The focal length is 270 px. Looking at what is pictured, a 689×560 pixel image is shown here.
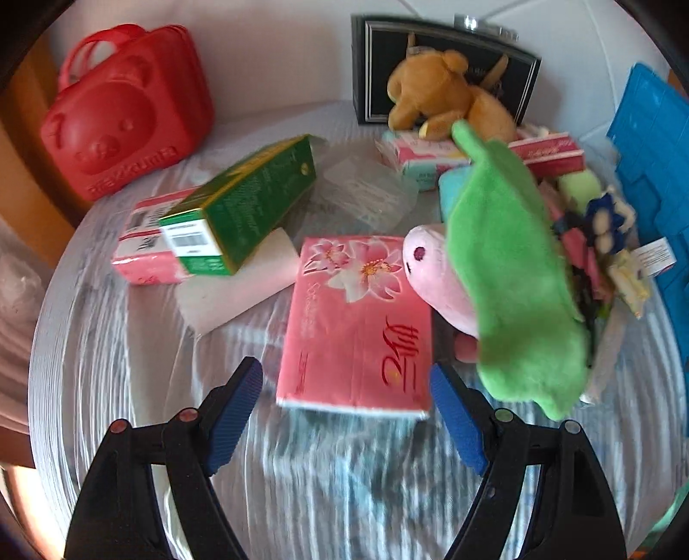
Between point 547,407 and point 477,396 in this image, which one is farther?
point 547,407

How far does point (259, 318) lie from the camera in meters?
0.200

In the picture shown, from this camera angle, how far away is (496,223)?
9.5cm

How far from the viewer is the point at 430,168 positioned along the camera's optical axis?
232 millimetres

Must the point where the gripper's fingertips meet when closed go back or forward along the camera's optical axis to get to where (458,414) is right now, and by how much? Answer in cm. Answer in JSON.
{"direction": "back", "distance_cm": 5.0}

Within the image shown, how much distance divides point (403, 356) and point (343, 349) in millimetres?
33

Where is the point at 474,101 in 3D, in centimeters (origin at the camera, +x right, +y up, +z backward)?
(14.6, 21.1, -21.1)

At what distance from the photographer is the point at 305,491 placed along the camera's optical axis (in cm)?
14.2

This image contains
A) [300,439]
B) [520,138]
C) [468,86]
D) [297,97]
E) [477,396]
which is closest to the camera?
[477,396]

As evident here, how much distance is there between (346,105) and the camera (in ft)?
1.240

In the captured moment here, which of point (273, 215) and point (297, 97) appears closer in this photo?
point (273, 215)

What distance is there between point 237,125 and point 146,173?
0.174m

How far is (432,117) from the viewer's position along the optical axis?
22.2 centimetres

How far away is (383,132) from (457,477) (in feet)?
1.329

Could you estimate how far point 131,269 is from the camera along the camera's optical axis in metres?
0.190

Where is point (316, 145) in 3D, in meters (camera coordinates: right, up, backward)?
(-0.036, 0.193, -0.310)

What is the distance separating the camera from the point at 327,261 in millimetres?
166

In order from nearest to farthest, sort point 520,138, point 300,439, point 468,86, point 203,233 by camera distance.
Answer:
point 203,233 < point 300,439 < point 468,86 < point 520,138

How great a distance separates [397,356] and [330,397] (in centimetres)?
4.2

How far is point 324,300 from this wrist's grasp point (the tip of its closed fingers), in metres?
0.039

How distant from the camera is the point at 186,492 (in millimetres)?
41

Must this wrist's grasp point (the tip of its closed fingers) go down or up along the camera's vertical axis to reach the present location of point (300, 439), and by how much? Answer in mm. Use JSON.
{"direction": "down", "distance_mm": 66}

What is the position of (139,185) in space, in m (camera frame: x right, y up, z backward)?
(-0.334, 0.174, -0.310)

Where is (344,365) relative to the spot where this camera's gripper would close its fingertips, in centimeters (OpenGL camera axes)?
(0.1, -0.4, -0.6)

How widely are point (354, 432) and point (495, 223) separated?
0.493 ft

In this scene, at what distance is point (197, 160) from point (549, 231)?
16.70 inches

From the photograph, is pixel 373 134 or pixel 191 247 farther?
pixel 373 134
